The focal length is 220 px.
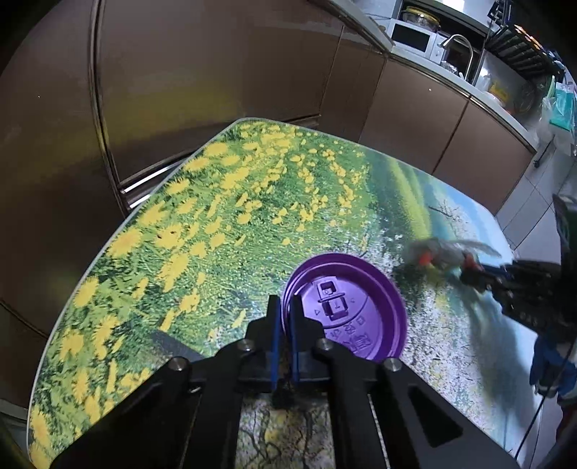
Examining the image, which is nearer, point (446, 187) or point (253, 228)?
point (253, 228)

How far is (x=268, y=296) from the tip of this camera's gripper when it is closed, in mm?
23

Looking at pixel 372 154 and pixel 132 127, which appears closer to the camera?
pixel 132 127

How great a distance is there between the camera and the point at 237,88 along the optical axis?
0.300 meters

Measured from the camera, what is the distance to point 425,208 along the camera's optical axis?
0.269 meters

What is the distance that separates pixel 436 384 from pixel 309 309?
0.125 meters

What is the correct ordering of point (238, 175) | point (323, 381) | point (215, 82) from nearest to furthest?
point (323, 381), point (238, 175), point (215, 82)

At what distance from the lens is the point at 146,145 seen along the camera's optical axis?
23.6 centimetres

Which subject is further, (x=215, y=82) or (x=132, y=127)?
(x=215, y=82)

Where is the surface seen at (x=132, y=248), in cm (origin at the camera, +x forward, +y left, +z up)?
(15.1, 12.6, -0.5)

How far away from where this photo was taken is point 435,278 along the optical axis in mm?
186

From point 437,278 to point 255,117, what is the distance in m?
0.408

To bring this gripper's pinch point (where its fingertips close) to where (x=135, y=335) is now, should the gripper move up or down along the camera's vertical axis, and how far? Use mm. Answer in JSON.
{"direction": "down", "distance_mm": 25}

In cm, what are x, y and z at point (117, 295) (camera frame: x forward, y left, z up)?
(12.4, 12.2, -3.8)

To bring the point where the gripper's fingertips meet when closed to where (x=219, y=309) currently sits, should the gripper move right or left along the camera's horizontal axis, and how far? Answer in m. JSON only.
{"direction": "left", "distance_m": 0.043}

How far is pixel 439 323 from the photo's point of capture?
15.3cm

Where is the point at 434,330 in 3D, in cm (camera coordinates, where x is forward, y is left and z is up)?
(14.8, -12.7, -7.5)

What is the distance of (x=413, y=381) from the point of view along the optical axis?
5.2 centimetres

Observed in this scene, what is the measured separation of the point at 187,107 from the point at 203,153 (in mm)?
87

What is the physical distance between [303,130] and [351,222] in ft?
0.764

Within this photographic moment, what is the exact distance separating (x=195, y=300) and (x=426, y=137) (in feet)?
3.966

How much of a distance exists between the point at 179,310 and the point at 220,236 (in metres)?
0.070

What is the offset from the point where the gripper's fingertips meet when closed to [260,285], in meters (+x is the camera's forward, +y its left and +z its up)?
(0.023, 0.017, 0.005)

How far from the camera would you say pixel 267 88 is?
1.161 feet

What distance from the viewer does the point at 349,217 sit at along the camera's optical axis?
21.9 centimetres

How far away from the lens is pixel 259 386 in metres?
0.064

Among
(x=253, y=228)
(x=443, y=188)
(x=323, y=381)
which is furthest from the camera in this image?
(x=443, y=188)
